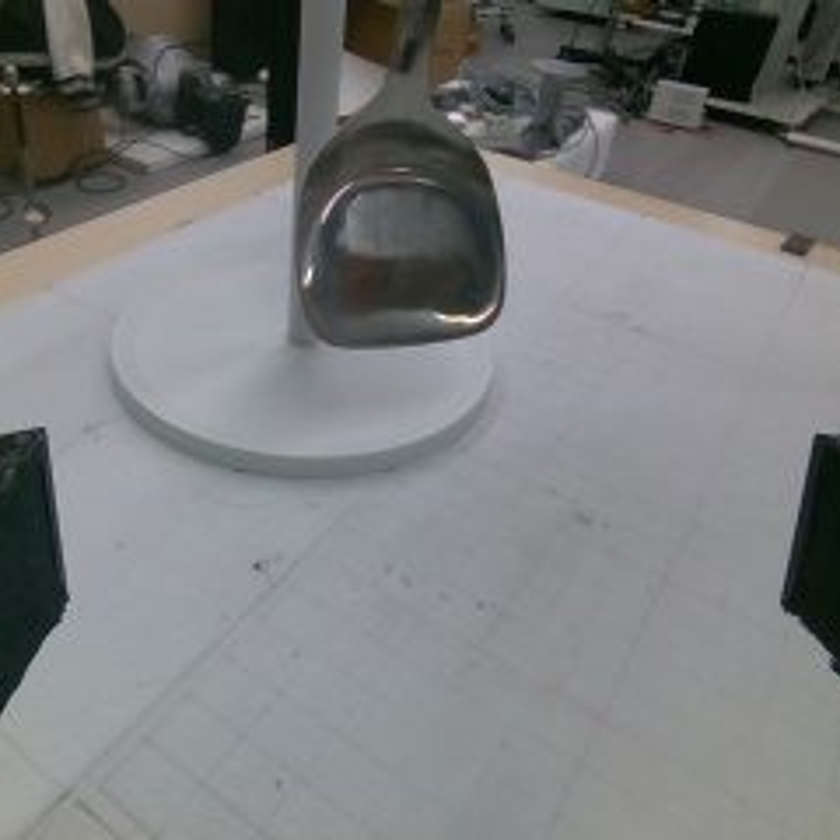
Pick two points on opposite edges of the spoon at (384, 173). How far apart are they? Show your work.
Physical size ≈ 6.7 cm
Opposite edges: (309, 173), (488, 173)
Size in the image = 488 − 309 = 179 px
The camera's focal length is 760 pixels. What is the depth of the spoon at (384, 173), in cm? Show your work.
Distance = focal length × physical size / size in the image = 760 × 6.7 / 179 = 28.4 cm
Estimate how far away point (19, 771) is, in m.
0.235
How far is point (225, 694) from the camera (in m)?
0.261
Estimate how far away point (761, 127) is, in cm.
333.5
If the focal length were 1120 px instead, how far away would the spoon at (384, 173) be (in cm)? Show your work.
Distance = focal length × physical size / size in the image = 1120 × 6.7 / 179 = 41.9 cm
